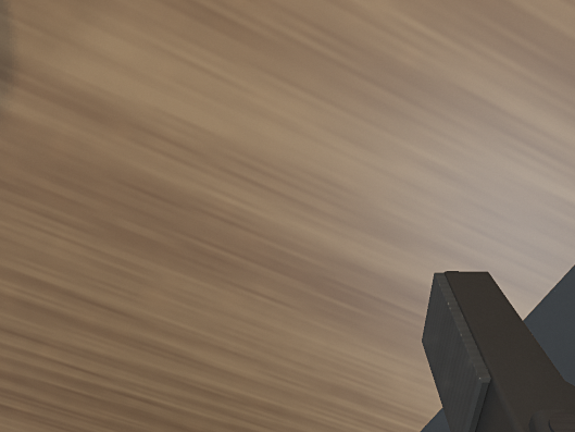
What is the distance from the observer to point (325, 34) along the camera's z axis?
162 millimetres

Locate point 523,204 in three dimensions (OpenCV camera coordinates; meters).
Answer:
(0.089, -0.005, 0.191)

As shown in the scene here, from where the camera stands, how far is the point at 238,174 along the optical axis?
0.18 meters

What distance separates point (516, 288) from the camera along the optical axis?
21.0cm

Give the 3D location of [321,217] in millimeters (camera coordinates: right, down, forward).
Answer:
(13, 0, 194)

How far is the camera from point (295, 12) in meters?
0.16

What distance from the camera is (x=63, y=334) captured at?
22.3cm

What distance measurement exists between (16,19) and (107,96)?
0.03 metres

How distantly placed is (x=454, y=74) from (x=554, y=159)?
0.166ft

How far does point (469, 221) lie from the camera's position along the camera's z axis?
0.639ft

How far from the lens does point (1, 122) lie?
17.6 centimetres

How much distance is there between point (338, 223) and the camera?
0.20 m

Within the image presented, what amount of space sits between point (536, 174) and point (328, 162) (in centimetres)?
7.6

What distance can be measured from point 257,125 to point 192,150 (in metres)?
0.03

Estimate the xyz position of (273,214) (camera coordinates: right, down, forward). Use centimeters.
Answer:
(-0.5, 0.0, 19.3)

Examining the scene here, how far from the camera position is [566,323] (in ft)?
3.72
